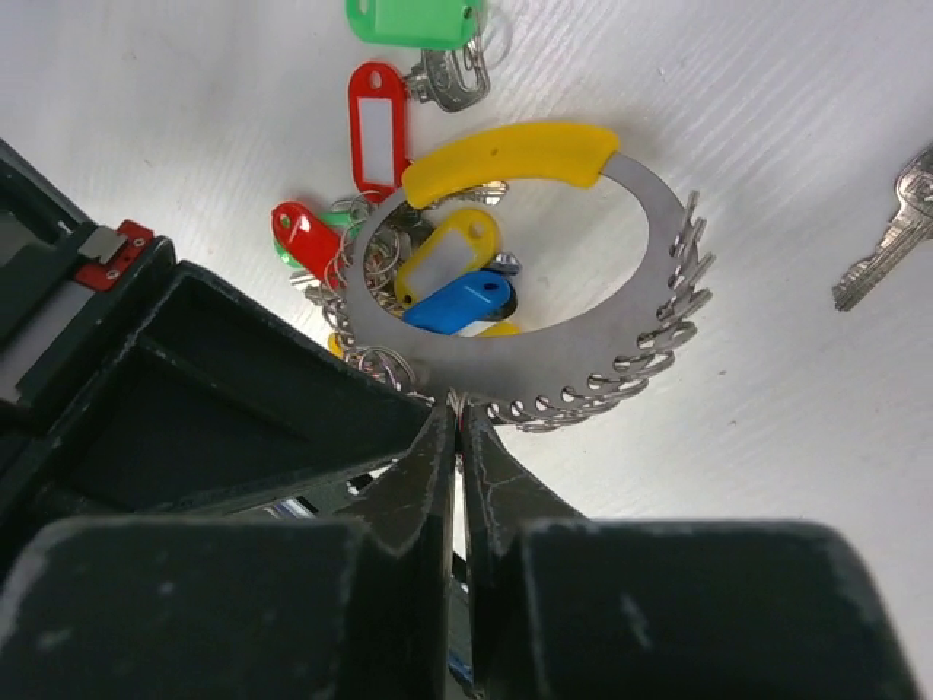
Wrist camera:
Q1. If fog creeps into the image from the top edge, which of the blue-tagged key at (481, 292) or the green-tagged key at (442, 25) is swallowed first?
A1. the green-tagged key

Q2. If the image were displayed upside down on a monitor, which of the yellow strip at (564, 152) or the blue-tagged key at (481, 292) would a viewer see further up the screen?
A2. the blue-tagged key

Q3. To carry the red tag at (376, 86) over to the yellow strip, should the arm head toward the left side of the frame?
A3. no

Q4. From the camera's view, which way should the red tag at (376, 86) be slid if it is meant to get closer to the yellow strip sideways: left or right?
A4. right

